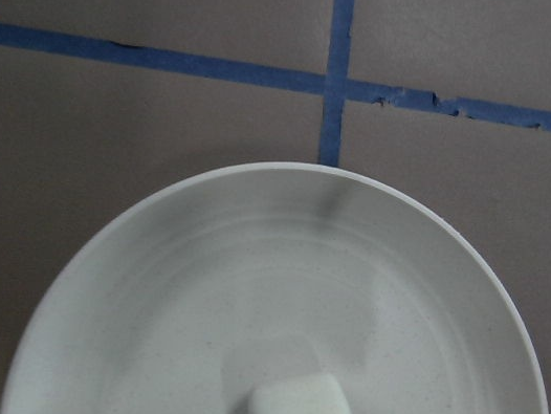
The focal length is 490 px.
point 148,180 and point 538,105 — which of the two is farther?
point 538,105

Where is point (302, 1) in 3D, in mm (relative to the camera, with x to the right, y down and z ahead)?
(13, -101, 236)

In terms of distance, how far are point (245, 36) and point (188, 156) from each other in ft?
0.21

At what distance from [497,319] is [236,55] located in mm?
164

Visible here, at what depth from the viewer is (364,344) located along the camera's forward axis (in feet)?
0.69

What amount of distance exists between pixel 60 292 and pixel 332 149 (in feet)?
0.42

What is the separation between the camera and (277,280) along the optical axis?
212mm

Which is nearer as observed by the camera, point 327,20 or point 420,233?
point 420,233

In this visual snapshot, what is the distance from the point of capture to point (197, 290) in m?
0.21

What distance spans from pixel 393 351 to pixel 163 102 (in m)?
0.15

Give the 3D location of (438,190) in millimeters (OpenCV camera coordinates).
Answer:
(77, -8, 227)

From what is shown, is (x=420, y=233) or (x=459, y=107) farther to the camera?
(x=459, y=107)

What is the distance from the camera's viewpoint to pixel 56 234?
21.1 centimetres

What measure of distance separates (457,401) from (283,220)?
108 millimetres

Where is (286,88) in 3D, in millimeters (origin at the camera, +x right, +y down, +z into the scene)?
(5, -56, 229)

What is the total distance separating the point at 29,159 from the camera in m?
0.21

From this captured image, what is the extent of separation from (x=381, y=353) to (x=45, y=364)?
0.439ft

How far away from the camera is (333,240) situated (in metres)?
0.21

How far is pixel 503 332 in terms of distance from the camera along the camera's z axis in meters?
0.20

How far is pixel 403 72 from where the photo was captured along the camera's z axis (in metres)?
0.23

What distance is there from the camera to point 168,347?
0.20 m
